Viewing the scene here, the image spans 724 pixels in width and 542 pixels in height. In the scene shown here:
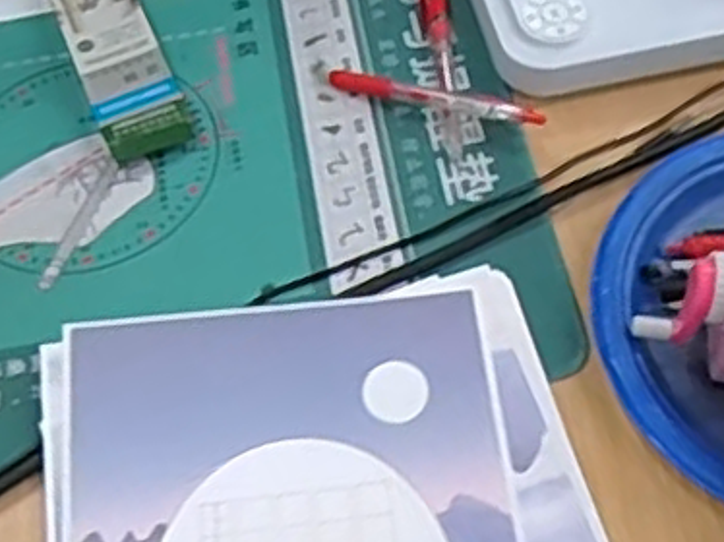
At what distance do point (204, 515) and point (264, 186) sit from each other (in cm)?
18.4

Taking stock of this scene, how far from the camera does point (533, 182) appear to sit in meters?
0.576

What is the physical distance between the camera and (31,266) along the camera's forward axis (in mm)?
577

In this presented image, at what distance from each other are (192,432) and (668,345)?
0.229 m

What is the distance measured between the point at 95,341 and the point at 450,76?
0.248 m

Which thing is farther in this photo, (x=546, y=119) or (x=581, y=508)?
(x=546, y=119)

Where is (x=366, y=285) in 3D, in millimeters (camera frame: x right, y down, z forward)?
(3, 7, 558)

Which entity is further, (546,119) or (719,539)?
(546,119)

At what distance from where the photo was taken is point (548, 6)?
0.600 m

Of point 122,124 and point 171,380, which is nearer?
point 171,380

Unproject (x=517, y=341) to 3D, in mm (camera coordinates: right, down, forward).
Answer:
(76, 34, 531)

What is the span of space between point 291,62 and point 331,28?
0.035 meters

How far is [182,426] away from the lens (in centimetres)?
51.8

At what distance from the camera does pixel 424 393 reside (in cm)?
52.2

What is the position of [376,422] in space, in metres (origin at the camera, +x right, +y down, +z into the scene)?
(0.007, 0.071, 0.517)

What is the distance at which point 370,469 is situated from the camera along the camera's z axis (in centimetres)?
50.5

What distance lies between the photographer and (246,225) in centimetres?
58.5

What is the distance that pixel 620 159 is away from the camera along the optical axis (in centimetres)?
59.4

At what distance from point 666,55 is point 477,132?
11.4cm

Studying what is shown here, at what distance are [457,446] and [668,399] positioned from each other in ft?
0.329

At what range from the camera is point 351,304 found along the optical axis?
543 mm
